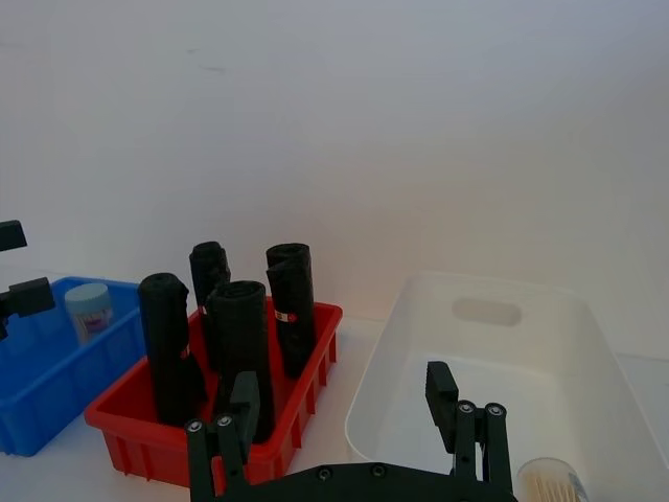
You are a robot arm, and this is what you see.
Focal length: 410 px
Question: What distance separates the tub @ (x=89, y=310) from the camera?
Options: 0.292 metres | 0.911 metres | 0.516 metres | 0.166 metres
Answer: 0.516 metres

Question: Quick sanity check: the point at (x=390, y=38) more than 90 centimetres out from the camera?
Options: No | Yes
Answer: No

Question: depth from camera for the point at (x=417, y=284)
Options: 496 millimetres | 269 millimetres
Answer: 496 millimetres

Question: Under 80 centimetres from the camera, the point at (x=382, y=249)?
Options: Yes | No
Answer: Yes

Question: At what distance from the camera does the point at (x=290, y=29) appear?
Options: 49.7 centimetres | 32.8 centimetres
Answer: 49.7 centimetres

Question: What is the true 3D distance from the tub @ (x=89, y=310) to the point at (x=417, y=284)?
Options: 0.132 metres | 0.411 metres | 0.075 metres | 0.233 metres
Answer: 0.411 metres

